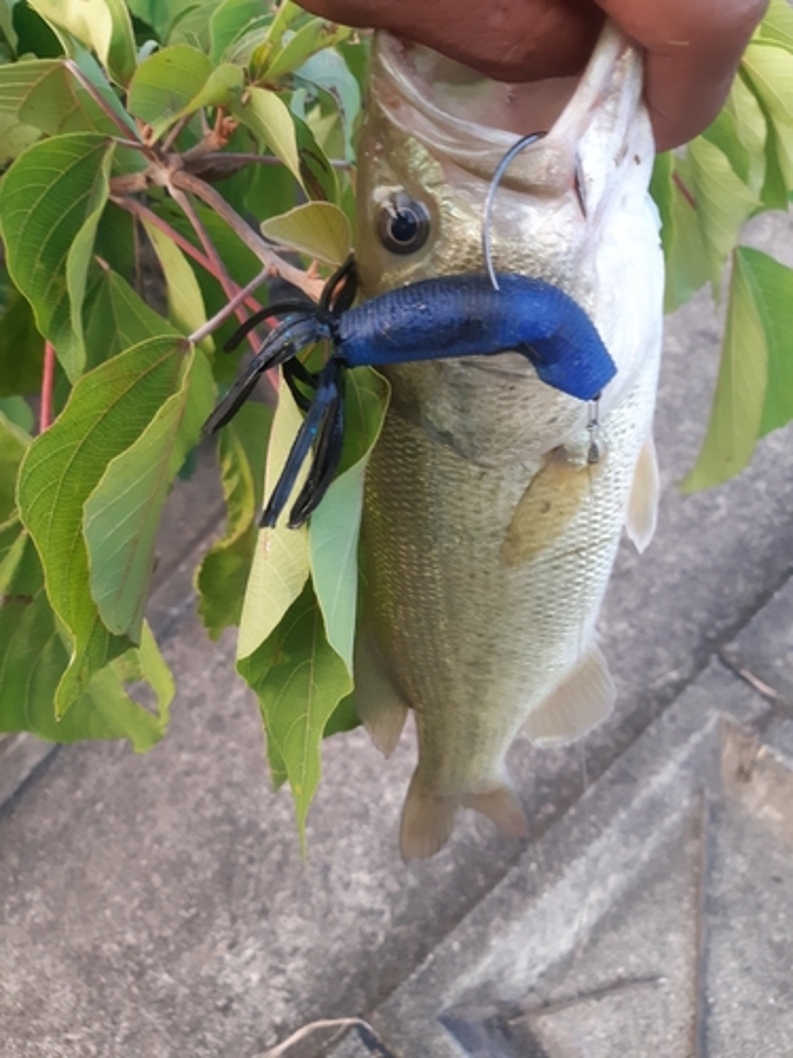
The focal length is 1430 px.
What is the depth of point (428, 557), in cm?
46.9
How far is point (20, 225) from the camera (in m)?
0.43
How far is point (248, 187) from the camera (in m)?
0.58
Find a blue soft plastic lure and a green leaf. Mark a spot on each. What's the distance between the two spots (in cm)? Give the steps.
Blue soft plastic lure: pixel (411, 341), depth ≈ 35.6 cm
Green leaf: pixel (75, 477), depth ≈ 41.6 cm
Offset in the image plane ≈ 10.2 cm
Depth offset = 41.6 − 35.6 = 6.0 cm
Straight-line distance = √(offset in the image plane² + depth offset²) = √(10.2² + 6.0²) = 11.8 cm
